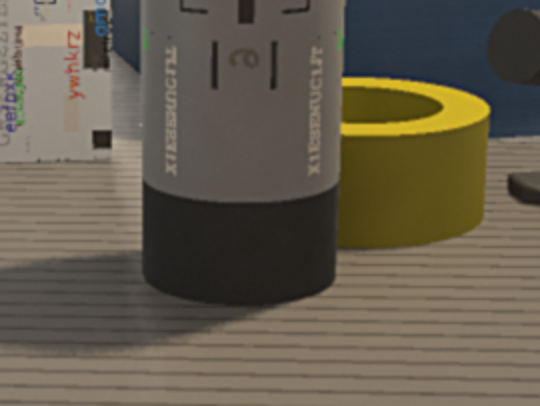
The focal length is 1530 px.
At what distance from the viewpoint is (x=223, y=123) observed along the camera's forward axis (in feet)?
1.804

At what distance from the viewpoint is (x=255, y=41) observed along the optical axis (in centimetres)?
54.1

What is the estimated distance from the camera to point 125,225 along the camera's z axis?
66.3cm

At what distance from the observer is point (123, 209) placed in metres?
0.686

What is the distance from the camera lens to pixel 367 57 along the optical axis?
78.6 centimetres

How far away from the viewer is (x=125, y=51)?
100.9cm

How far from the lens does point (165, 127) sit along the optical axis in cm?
56.2

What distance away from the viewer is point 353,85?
719 mm
